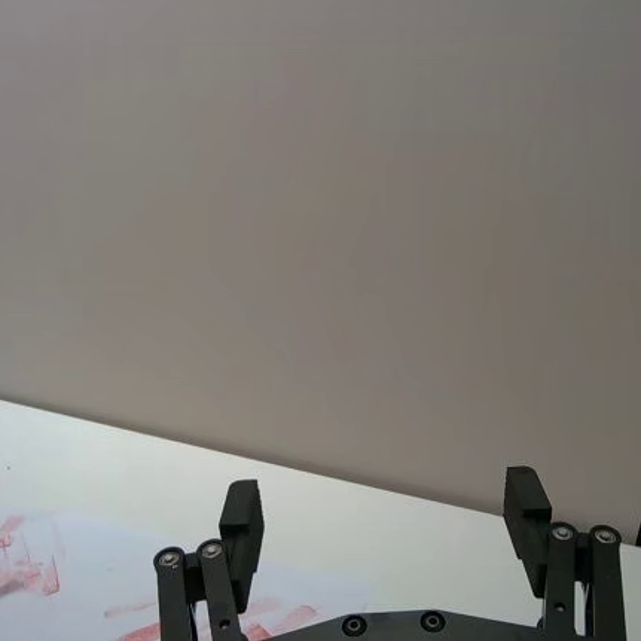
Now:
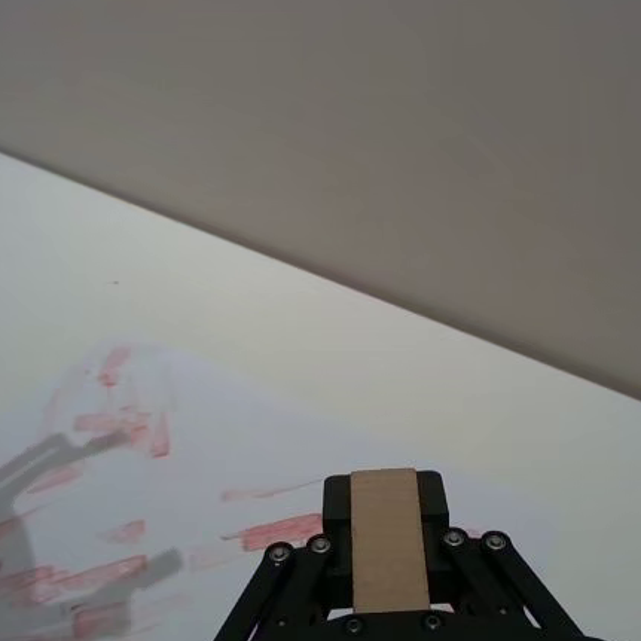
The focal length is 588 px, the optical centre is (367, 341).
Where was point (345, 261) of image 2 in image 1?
[203, 429]
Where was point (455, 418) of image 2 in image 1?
[289, 531]
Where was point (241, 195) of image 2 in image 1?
[117, 388]
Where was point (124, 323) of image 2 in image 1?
[16, 497]
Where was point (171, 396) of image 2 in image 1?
[60, 546]
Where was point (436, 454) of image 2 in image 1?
[274, 558]
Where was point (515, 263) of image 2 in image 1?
[322, 414]
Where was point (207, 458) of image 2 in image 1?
[92, 588]
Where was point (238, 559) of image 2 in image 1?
out of view
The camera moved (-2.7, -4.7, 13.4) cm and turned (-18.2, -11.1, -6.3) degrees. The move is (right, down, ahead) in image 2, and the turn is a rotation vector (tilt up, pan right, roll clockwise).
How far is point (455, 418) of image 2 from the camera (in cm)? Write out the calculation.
In image 1: (289, 531)
Lens distortion: small
Corrected for the turn = (289, 531) rotated by (18.2, 11.1, 6.3) degrees = (396, 334)
Shift in y = 334 - 418 = -84 px
Pixels from centre = 334 - 341 = -7 px
Depth = (focal length * move down - pixels from centre * move ahead) / shift = (588 * (-4.7) - (-7) * 13.4) / (-84) = (-2763.6 - (-93.8)) / (-84) = -2669.8 / (-84) = 31.8 cm
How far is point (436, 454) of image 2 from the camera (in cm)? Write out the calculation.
In image 1: (274, 558)
Lens distortion: small
Corrected for the turn = (274, 558) rotated by (18.2, 11.1, 6.3) degrees = (380, 356)
Shift in y = 356 - 454 = -98 px
Pixels from centre = 356 - 341 = 15 px
Depth = (focal length * move down - pixels from centre * move ahead) / shift = (588 * (-4.7) - 15 * 13.4) / (-98) = (-2763.6 - 201) / (-98) = -2964.6 / (-98) = 30.3 cm
